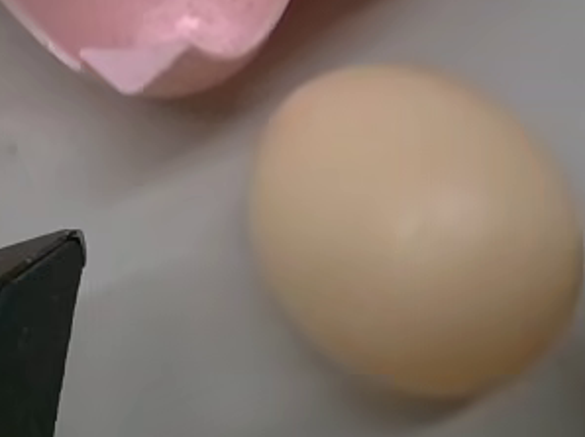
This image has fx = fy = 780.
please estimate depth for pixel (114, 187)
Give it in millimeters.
129 millimeters
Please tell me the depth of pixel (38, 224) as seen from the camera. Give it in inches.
5.0 inches
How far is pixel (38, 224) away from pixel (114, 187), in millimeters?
14 millimeters
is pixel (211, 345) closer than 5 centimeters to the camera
No
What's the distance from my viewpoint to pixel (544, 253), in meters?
0.087 meters
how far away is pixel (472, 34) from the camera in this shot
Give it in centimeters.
14.5 centimeters
